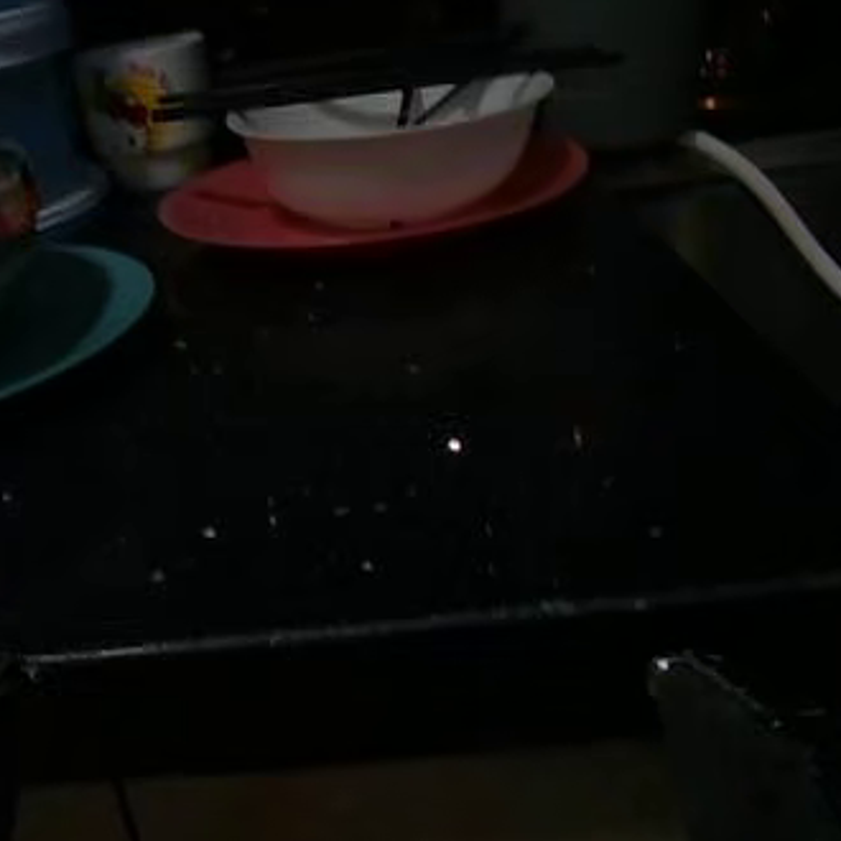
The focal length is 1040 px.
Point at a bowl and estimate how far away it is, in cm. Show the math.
Pixel: (472, 138)
Opposite edges: (260, 175), (525, 141)
Apparent size = √((525 - 260)² + (175 - 141)²) = 267 px
Real size ≈ 12.7 cm
Depth = focal length × real size / apparent size = 1040 × 12.7 / 267 = 49.5 cm
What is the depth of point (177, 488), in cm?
32.2
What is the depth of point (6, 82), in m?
0.558
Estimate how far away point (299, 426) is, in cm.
34.7
